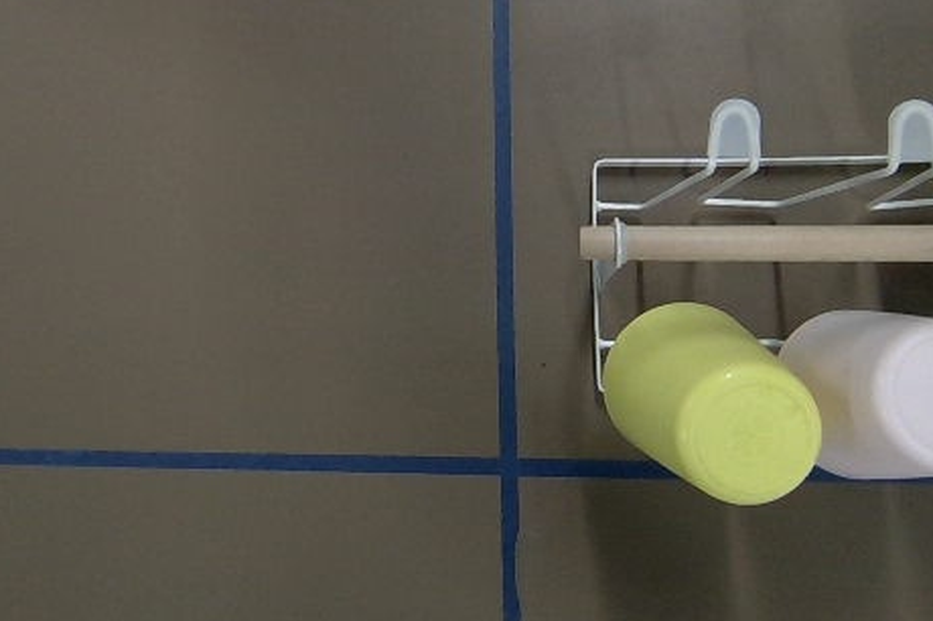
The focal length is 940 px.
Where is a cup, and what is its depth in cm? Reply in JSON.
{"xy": [702, 398], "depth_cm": 36.3}
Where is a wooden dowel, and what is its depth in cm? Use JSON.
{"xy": [662, 242], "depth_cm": 36.5}
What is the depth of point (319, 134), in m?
0.59
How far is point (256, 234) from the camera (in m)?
0.58
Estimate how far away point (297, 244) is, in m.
0.58
